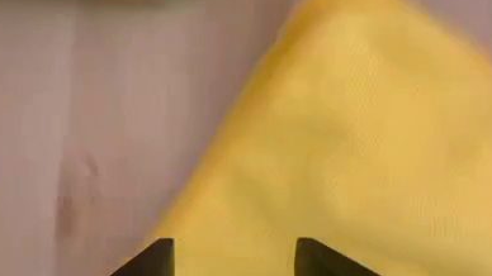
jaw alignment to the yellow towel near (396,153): right: 7cm, up: 1cm
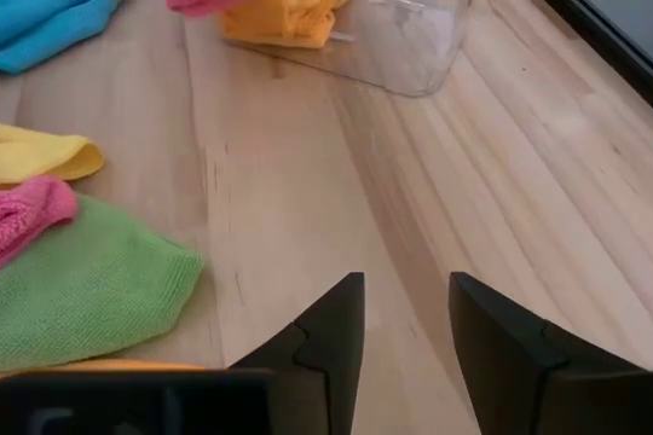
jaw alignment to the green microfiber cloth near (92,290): left: 16cm, down: 5cm
